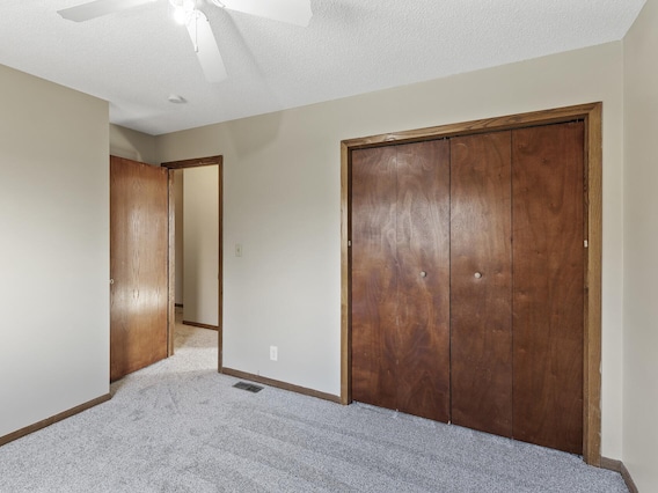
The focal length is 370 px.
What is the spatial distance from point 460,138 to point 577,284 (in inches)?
45.6

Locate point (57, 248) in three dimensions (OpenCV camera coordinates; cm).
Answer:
(-191, 1, 254)

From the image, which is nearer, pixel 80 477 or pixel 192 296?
pixel 80 477

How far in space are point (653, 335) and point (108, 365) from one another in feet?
11.4

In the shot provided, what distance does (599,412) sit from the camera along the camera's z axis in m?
2.08

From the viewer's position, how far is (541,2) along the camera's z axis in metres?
1.70

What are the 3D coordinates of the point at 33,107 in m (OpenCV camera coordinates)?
(-1.97, -0.93, 2.41)

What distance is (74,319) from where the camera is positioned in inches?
105

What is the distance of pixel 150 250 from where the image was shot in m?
3.63

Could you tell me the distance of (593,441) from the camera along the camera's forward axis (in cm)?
208

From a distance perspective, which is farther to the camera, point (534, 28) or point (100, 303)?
point (100, 303)

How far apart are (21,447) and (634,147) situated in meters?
3.84

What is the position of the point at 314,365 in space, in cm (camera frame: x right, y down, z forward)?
(-12, 96, 297)

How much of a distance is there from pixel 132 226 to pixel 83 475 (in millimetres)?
2139

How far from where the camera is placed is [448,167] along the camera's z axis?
2.51 m

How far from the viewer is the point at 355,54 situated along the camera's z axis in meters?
2.17

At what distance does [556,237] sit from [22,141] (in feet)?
11.2

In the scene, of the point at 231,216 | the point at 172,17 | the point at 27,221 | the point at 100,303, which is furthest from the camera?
the point at 231,216

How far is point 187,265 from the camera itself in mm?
5359

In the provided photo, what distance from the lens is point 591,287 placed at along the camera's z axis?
209cm

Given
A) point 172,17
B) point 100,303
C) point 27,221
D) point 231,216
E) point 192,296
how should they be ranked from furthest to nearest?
point 192,296
point 231,216
point 100,303
point 27,221
point 172,17

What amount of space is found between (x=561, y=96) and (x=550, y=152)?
0.32 meters

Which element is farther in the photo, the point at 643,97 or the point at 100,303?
the point at 100,303
